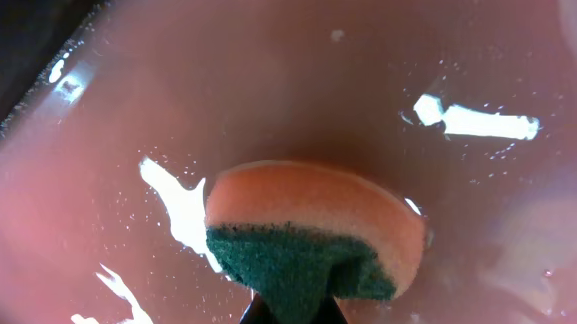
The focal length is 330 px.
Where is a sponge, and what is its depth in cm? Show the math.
Location: (315, 236)
Opposite edges: (253, 288), (367, 181)
Size in pixels = √((367 − 253)² + (288 − 181)²) = 156 px
Physical size ≈ 3.6 cm
Depth = focal length × physical size / size in pixels = 330 × 3.6 / 156 = 7.6 cm
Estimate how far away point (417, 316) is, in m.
0.093
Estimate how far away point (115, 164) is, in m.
0.086
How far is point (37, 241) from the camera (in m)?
0.100
